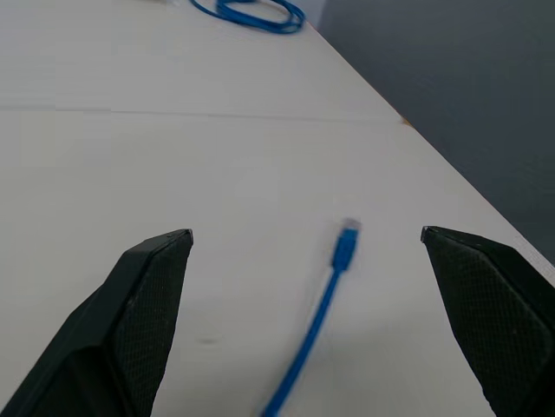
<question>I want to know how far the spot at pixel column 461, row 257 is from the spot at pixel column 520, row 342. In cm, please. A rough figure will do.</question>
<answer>Somewhere around 2 cm.</answer>
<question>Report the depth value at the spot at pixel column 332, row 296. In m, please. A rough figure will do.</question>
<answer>Maybe 0.18 m.</answer>
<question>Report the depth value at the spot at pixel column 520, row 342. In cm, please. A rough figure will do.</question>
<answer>Maybe 6 cm.</answer>
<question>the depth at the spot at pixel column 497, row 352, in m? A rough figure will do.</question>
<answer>It's about 0.07 m away.</answer>
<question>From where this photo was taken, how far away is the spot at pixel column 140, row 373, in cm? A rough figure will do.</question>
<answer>About 7 cm.</answer>
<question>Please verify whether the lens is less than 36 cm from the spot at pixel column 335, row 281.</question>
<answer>yes</answer>
